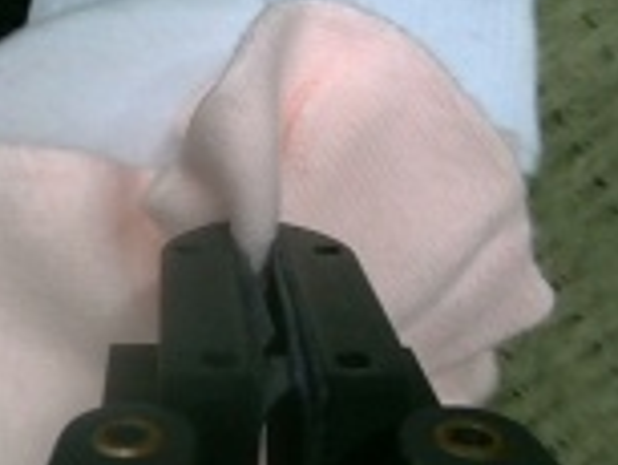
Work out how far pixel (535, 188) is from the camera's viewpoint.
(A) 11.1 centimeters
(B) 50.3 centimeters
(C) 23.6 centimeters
(C) 23.6 centimeters
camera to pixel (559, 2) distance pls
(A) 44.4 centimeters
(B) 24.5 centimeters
(B) 24.5 centimeters
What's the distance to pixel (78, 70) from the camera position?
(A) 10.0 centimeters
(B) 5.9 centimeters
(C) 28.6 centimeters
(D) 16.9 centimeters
(D) 16.9 centimeters
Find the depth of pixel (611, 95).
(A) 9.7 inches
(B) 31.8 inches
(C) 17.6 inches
(A) 9.7 inches
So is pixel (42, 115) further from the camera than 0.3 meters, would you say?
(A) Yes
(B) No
(B) No
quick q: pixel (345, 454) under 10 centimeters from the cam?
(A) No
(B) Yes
(B) Yes
